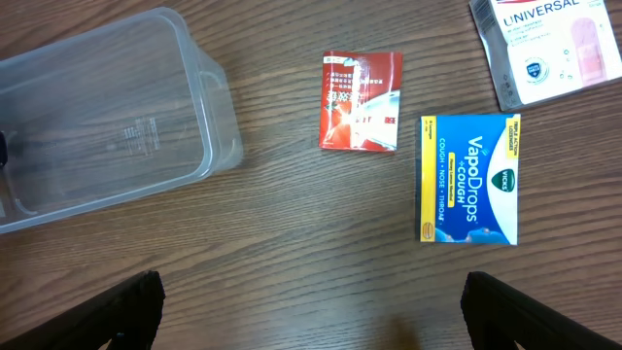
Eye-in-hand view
1. Hey, quick question: would the red box seen at (x=362, y=76) be narrow enough for the gripper if the fingers open to 4.9 cm? Write 1 for yes and 0 for no.
0
2. which way would the container seen at (x=120, y=125) have to go, left or right, to be in the middle of the frame horizontally?
right
3. The container seen at (x=120, y=125) is where the red box seen at (x=362, y=76) has to end up. Which way does it move, left or right?
left
